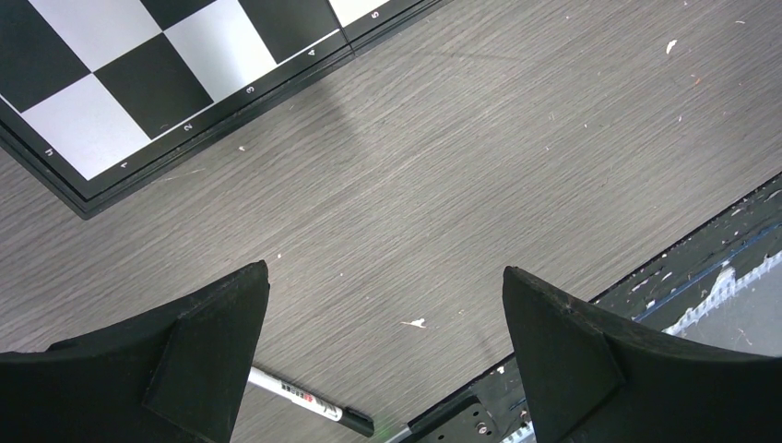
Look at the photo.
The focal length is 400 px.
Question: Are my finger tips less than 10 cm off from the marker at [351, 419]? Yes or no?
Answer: no

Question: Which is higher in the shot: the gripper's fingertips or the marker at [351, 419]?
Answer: the gripper's fingertips

